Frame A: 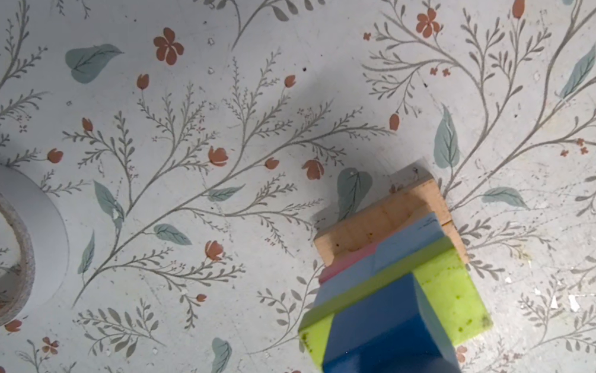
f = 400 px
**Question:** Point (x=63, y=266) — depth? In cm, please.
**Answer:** ~27.5 cm

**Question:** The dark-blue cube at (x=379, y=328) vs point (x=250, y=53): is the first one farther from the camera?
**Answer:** no

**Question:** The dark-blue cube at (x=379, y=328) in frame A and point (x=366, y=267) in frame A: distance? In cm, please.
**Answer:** ~5.2 cm

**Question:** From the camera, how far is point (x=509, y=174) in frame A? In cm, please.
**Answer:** ~20.9 cm

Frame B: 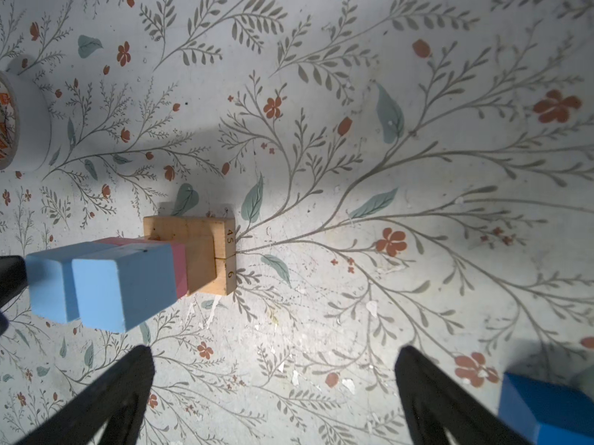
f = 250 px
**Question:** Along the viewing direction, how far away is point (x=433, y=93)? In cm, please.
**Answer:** ~13.5 cm

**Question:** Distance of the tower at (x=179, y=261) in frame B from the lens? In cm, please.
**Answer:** ~13.4 cm

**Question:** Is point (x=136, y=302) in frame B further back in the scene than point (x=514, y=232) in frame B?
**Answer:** no

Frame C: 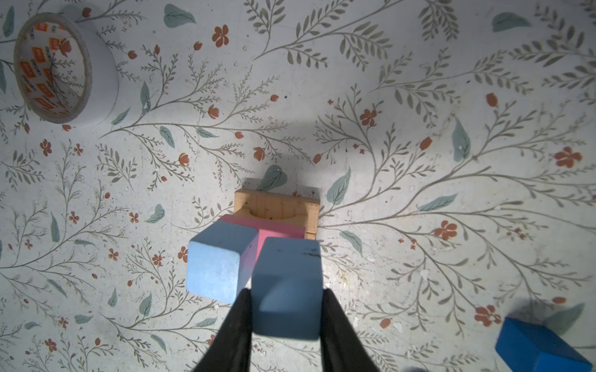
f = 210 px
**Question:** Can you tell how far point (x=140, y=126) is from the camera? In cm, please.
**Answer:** ~21.0 cm

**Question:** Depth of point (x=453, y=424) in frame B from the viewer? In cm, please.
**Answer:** ~7.2 cm

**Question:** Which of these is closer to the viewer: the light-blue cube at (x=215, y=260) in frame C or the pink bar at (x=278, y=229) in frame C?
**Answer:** the light-blue cube

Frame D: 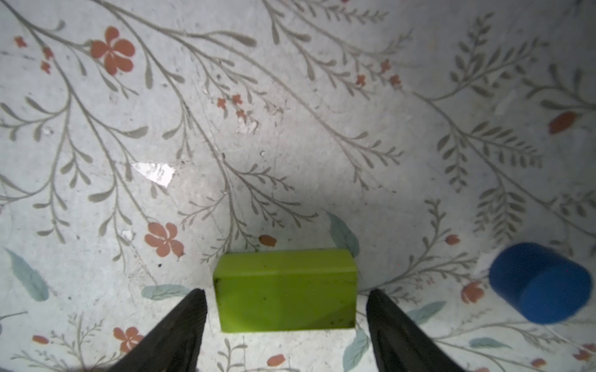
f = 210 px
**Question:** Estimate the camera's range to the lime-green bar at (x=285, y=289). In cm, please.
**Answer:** ~8.7 cm

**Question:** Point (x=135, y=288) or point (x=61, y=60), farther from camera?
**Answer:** point (x=135, y=288)

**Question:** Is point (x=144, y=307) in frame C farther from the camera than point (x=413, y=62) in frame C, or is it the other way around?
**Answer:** point (x=144, y=307) in frame C

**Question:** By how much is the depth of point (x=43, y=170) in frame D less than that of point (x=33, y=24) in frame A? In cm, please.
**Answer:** 16.9 cm

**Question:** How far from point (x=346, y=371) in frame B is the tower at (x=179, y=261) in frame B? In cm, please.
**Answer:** ~12.4 cm

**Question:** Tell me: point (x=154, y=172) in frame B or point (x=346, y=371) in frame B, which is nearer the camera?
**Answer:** point (x=346, y=371) in frame B

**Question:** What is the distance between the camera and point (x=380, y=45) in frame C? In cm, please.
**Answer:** ~16.1 cm

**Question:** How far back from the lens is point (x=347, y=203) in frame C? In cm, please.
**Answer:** ~18.1 cm

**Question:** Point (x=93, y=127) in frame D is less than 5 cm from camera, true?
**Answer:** no

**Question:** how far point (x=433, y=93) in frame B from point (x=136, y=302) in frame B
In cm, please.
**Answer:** ~17.3 cm

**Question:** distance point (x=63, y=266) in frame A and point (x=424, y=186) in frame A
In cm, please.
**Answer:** ~22.4 cm

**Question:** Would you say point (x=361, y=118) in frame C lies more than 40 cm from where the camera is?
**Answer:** no

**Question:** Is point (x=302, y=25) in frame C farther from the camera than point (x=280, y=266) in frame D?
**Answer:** yes

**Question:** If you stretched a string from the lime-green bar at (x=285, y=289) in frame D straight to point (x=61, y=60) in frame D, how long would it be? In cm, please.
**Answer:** ~12.1 cm

